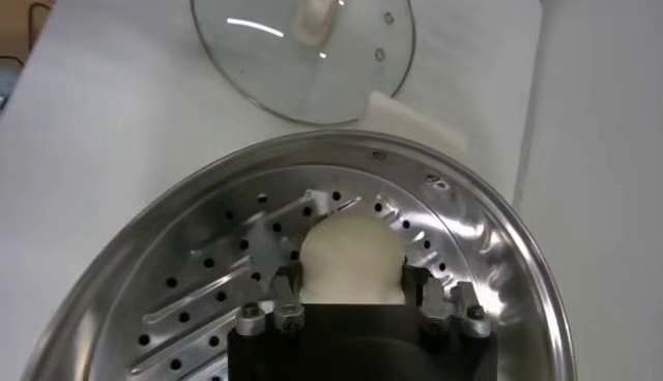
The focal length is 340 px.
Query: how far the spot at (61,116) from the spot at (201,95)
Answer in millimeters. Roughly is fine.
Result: 130 millimetres
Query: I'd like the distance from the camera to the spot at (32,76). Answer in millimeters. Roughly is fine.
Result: 321 millimetres
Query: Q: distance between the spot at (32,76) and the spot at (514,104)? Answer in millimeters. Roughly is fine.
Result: 589 millimetres
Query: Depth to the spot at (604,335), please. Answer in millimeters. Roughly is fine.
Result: 432 millimetres
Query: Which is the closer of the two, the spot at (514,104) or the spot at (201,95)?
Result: The spot at (201,95)
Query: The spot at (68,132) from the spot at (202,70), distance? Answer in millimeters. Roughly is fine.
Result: 142 millimetres
